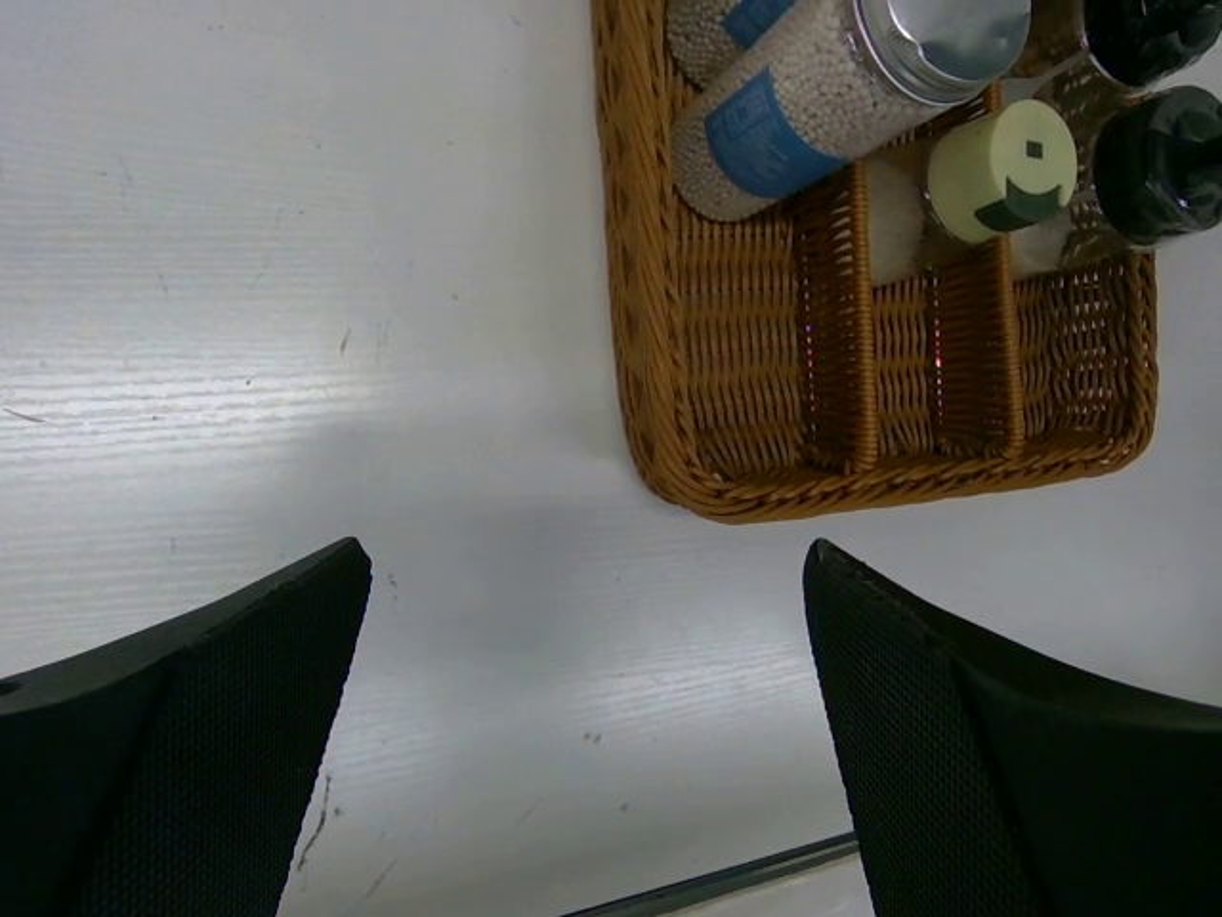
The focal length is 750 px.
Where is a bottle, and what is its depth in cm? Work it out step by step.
Position in the image: (969, 186)
Edge pixels: (946, 136), (983, 242)
Apparent size = √((983 − 946)² + (242 − 136)²) = 112 px
Real size ≈ 4.6 cm
Depth = focal length × real size ÷ apparent size = 750 × 4.6 ÷ 112 = 30.8 cm
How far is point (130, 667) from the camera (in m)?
0.085
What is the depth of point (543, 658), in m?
0.344
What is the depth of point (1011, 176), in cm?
28.5
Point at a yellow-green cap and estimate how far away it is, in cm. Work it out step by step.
Position in the image: (1003, 170)
Edge pixels: (980, 120), (1026, 227)
Apparent size = √((1026 − 980)² + (227 − 120)²) = 116 px
Real size ≈ 4.5 cm
Depth = focal length × real size ÷ apparent size = 750 × 4.5 ÷ 116 = 29.1 cm
